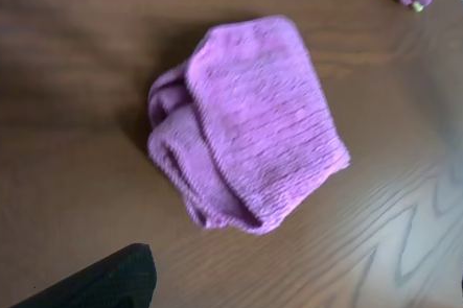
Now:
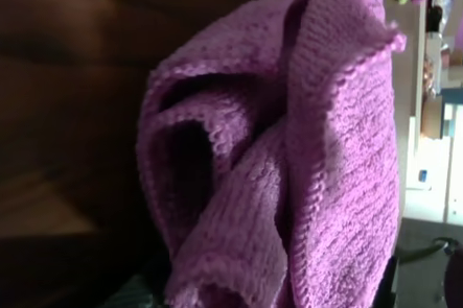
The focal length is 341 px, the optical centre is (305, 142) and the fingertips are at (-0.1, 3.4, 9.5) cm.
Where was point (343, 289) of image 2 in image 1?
[267, 176]
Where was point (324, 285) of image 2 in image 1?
[252, 172]
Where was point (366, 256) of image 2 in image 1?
[293, 164]
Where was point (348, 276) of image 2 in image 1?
[273, 171]
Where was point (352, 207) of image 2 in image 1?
[273, 136]
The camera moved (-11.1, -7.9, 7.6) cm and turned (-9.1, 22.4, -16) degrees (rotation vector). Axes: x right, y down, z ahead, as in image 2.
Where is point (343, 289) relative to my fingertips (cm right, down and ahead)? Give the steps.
In image 1: (267, 176)
Lens distortion: small
Without the rotation = (267, 176) rotated by (9.1, -22.4, 16) degrees = (118, 89)
Parallax in x = 118 − 343 = -225 px
Pixels from centre = 118 − 305 = -187 px
Depth = (focal length × move right − pixels from centre × move ahead) / parallax = (341 × (-11.1) − (-187) × 7.6) / (-225) = (-3785.1 − (-1421.2)) / (-225) = -2363.9 / (-225) = 10.5 cm
Right of the camera = (x − centre x) × depth / focal length = (343 − 305) × 10.5 / 341 = 1.2 cm
Down from the camera = (y − centre y) × depth / focal length = (289 − 142) × 10.5 / 341 = 4.5 cm
From the fingertips = (right, down, depth) − fingertips = (1.2, 4.5, 10.5) − (-0.1, 3.4, 9.5) = (1.3, 1.1, 1.0) cm
Between the fingers? maybe
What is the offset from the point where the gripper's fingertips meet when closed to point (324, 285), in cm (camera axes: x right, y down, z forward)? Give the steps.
In image 1: (252, 172)
Lens distortion: small
Without the rotation = (252, 172) rotated by (9.1, -22.4, 16) degrees = (100, 79)
Parallax in x = 100 − 324 = -224 px
Pixels from centre = 100 − 305 = -205 px
Depth = (focal length × move right − pixels from centre × move ahead) / parallax = (341 × (-11.1) − (-205) × 7.6) / (-224) = (-3785.1 − (-1558)) / (-224) = -2227.1 / (-224) = 9.9 cm
Right of the camera = (x − centre x) × depth / focal length = (324 − 305) × 9.9 / 341 = 0.6 cm
Down from the camera = (y − centre y) × depth / focal length = (285 − 142) × 9.9 / 341 = 4.2 cm
From the fingertips = (right, down, depth) − fingertips = (0.6, 4.2, 9.9) − (-0.1, 3.4, 9.5) = (0.7, 0.8, 0.4) cm
Between the fingers? yes
